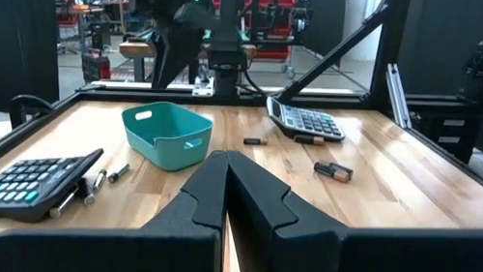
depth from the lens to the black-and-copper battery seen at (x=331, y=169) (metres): 0.45
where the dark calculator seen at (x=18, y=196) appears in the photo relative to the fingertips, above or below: below
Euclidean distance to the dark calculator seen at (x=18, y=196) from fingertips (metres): 0.34
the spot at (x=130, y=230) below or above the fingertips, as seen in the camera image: below
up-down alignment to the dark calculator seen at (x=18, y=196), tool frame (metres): 0.16 down
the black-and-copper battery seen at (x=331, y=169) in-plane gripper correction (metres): 0.18 to the right / 0.18 down
